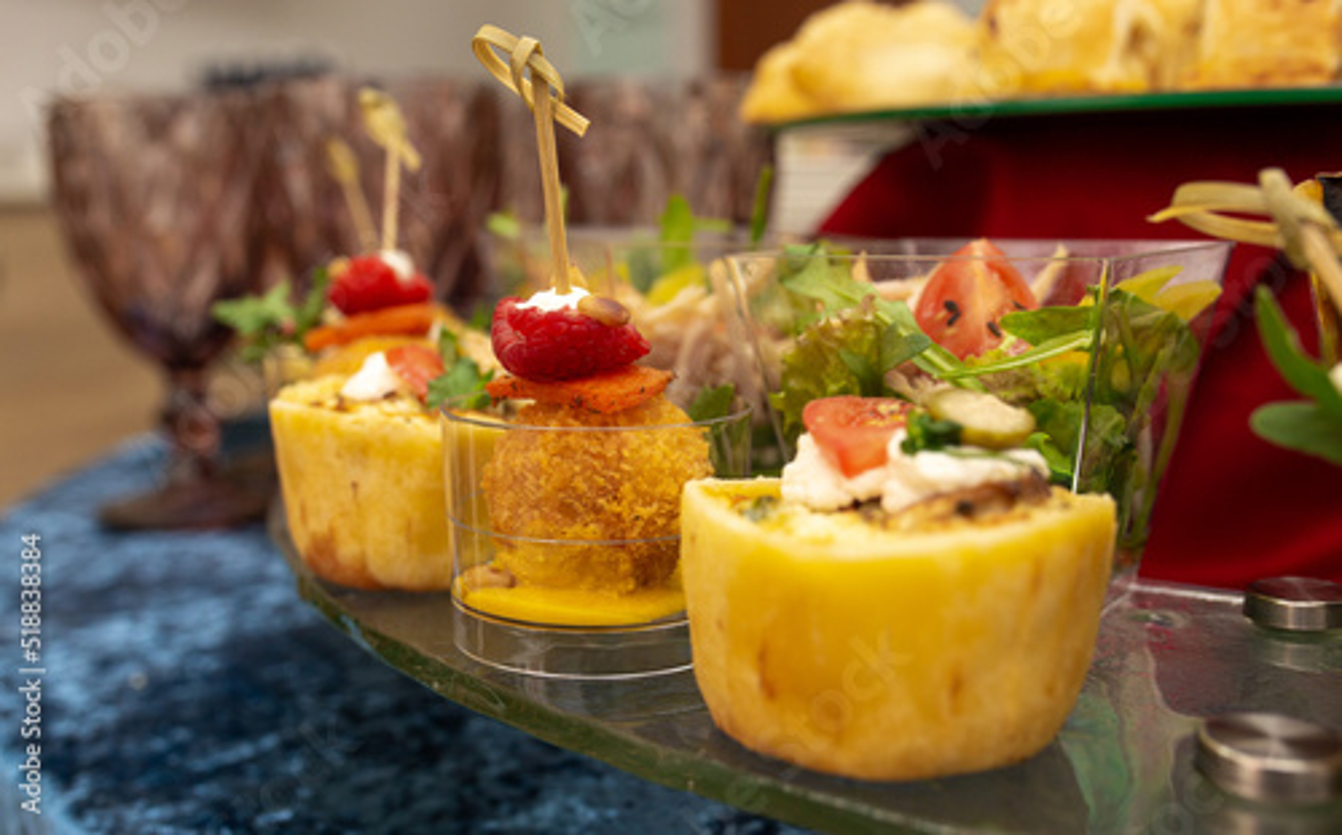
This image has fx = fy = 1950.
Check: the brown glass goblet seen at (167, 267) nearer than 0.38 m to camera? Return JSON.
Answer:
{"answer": false}
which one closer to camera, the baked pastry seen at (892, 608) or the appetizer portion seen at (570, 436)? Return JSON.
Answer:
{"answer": "baked pastry"}
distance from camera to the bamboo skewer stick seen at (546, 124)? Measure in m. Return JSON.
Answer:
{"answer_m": 0.320}
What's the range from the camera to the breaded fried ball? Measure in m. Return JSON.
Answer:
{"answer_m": 0.337}
